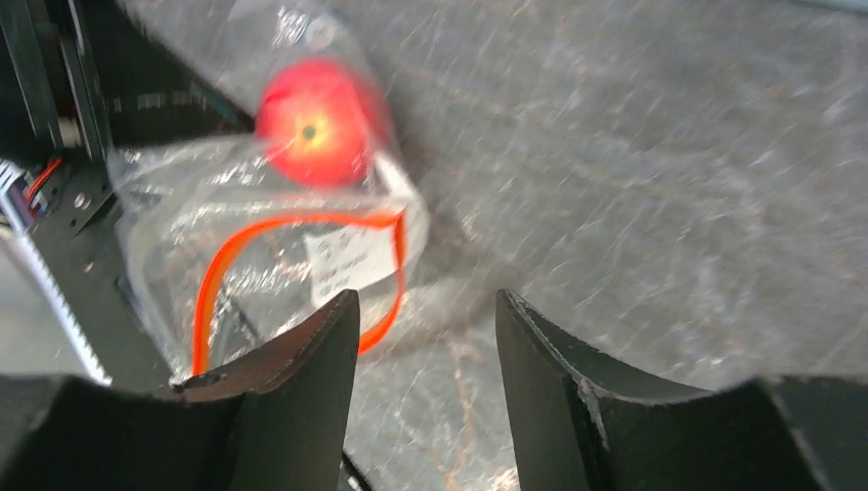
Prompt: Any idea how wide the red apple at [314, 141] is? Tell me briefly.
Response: Around 2.2 inches, I'd say.

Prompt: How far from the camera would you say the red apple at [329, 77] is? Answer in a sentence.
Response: Its depth is about 9.3 inches.

